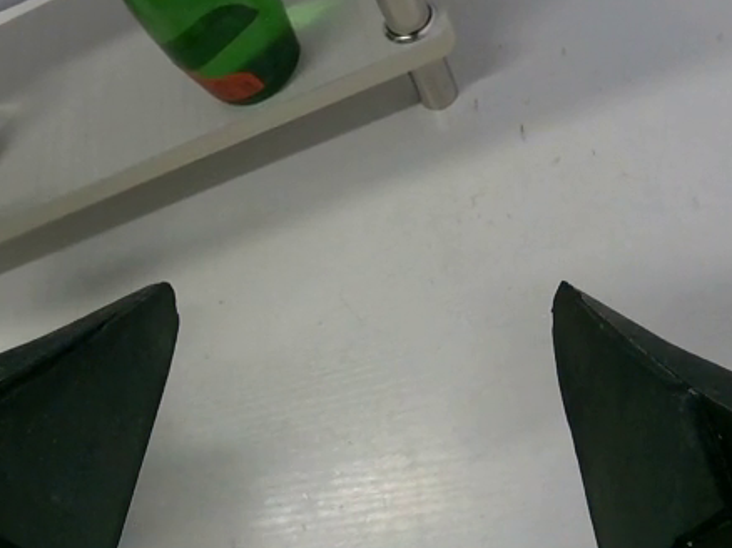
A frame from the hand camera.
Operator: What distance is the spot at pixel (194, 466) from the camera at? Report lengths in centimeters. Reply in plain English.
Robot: About 36.3 cm.
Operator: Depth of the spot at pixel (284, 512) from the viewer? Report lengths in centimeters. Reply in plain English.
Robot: It's roughly 33.5 cm from the lens.
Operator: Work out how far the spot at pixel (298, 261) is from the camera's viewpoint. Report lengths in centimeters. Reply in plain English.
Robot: The depth is 39.2 cm.
